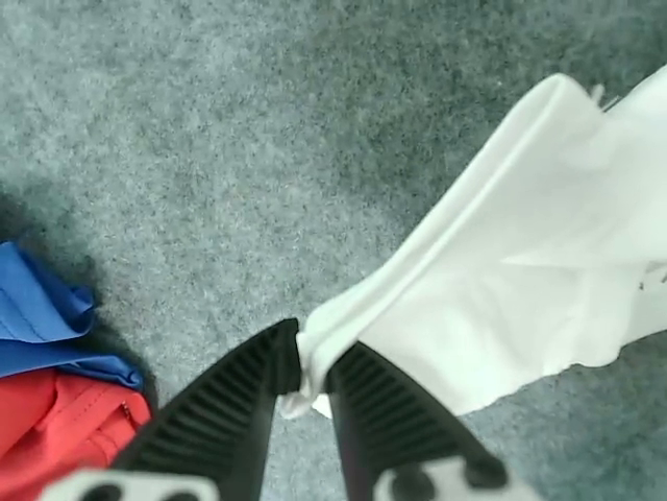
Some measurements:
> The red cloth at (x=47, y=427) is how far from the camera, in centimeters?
20.0 cm or so.
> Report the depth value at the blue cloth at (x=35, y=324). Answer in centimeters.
Its depth is about 18.4 cm.
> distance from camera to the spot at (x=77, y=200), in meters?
It's 0.202 m away.
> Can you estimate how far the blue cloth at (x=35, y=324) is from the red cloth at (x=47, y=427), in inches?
I get 2.0 in.
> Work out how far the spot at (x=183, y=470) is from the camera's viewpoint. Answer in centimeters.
7.9 cm from the camera.
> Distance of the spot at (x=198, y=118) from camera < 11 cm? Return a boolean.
false
